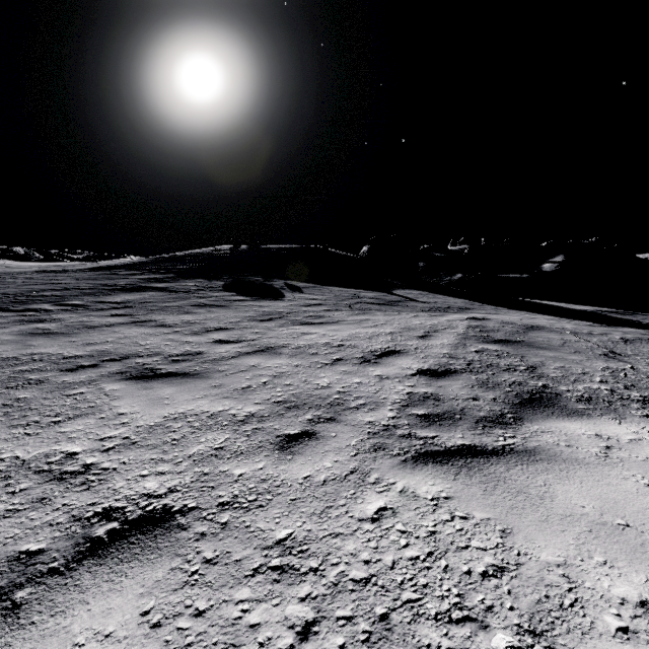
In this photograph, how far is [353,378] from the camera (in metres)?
4.28

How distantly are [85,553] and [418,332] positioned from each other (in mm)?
5968

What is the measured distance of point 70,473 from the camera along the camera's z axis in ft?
8.19

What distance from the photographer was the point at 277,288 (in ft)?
45.5

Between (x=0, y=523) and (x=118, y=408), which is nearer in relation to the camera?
(x=0, y=523)

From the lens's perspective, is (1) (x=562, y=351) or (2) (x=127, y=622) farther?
(1) (x=562, y=351)

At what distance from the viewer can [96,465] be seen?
2578mm

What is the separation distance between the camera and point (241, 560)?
1.69 metres

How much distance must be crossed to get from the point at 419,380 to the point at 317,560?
9.20 ft

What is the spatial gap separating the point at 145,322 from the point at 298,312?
3.97m

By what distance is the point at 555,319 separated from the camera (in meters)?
10.7

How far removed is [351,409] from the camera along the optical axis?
343 cm

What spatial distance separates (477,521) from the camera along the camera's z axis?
183 centimetres

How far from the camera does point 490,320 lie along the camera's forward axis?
7.59 metres

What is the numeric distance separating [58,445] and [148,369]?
2.18 m

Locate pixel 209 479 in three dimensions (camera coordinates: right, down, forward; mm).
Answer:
(-842, 1131, 2373)

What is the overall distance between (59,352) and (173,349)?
1.89 metres

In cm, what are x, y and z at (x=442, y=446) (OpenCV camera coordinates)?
(97, 101, 267)

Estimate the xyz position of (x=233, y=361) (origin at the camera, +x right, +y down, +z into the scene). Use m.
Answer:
(-1.47, 0.60, 5.24)

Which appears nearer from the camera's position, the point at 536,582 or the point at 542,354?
the point at 536,582

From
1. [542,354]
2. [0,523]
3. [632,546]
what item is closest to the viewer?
[632,546]

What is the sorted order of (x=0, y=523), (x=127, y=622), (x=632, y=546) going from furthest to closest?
(x=0, y=523) > (x=632, y=546) > (x=127, y=622)

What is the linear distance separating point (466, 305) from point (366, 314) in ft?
19.3
